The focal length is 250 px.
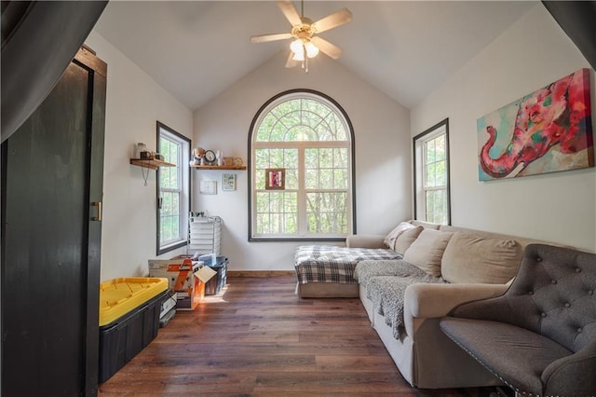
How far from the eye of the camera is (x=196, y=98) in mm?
3672

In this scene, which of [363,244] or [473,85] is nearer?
[473,85]

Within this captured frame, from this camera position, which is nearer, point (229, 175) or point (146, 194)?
point (146, 194)

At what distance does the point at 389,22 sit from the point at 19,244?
10.8 feet

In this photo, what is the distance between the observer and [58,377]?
1.20m

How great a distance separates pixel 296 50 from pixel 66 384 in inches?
108

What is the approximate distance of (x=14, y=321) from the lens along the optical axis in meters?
1.02

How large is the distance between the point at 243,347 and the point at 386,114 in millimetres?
3630

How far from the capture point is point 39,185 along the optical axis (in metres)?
1.09

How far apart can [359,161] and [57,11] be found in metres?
3.61

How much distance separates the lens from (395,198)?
393 centimetres

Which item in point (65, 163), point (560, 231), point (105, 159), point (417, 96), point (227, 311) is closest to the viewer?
point (65, 163)

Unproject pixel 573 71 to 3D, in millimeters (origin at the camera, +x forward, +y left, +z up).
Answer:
(1542, -1669, 771)

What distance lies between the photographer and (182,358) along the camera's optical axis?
6.24 feet

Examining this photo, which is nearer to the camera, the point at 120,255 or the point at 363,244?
the point at 120,255

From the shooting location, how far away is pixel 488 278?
1773 millimetres

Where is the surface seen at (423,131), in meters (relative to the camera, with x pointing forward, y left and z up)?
(3.53, -1.74, 0.92)

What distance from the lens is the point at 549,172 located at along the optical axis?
1688 millimetres

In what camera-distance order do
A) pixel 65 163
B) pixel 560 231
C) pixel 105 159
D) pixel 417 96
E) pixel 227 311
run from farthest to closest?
pixel 417 96 → pixel 227 311 → pixel 105 159 → pixel 560 231 → pixel 65 163

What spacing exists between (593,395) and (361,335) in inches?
56.2

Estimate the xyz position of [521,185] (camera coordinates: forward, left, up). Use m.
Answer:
(1.93, -1.70, 0.10)

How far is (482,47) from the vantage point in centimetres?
231

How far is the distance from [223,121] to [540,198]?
12.3 feet
